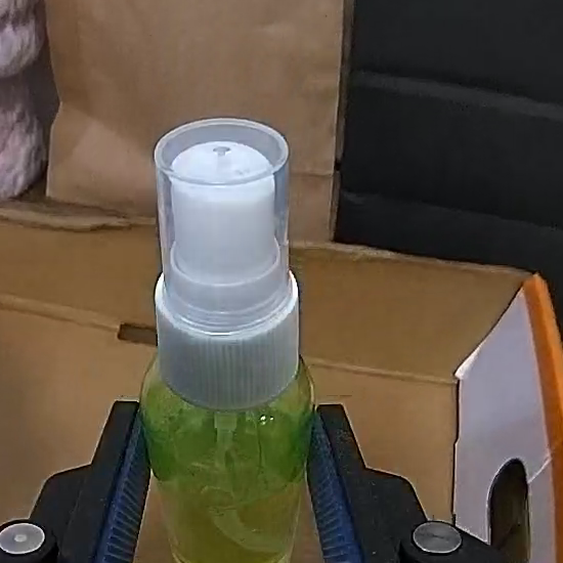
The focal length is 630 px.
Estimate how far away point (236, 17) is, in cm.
32.6
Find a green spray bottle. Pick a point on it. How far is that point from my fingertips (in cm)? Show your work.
Where the fingertips would meet: at (233, 427), depth ≈ 12.9 cm
Green spray bottle: at (228, 389), depth ≈ 9.4 cm
Ahead = object depth - fingertip depth = 9.4 - 12.9 = -3.5 cm
Right of the fingertips ≈ -0.1 cm
Down from the fingertips ≈ -1.6 cm
Total distance = sqrt(ahead^2 + right^2 + down^2) = sqrt((-3.5)^2 + (-0.1)^2 + (-1.6)^2) = 3.8 cm
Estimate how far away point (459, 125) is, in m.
0.28
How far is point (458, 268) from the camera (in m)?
0.25
